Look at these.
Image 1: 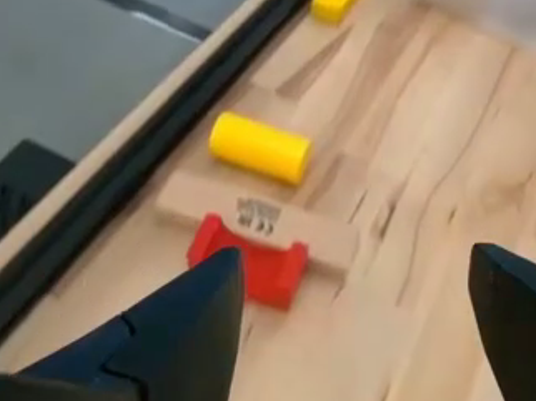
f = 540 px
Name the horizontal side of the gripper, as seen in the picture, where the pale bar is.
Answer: left
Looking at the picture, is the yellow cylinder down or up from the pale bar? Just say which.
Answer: up
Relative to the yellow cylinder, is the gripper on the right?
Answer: yes
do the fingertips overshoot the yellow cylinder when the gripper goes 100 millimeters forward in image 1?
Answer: no
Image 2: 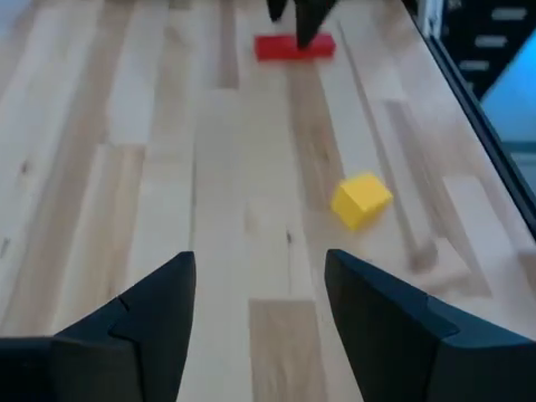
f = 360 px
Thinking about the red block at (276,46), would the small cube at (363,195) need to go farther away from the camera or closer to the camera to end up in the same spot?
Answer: farther
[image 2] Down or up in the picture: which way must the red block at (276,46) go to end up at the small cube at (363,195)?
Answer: down
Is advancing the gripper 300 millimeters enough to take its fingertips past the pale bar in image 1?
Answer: yes
